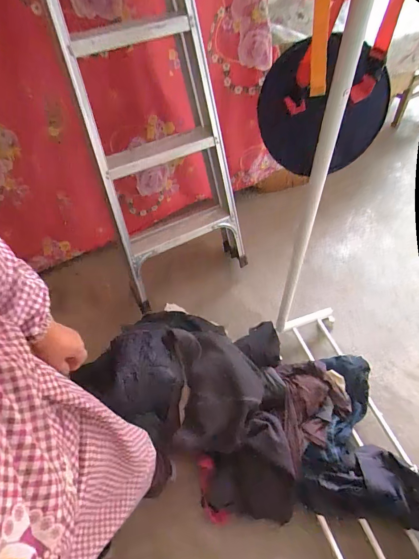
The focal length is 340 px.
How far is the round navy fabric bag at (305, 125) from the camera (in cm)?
69.0
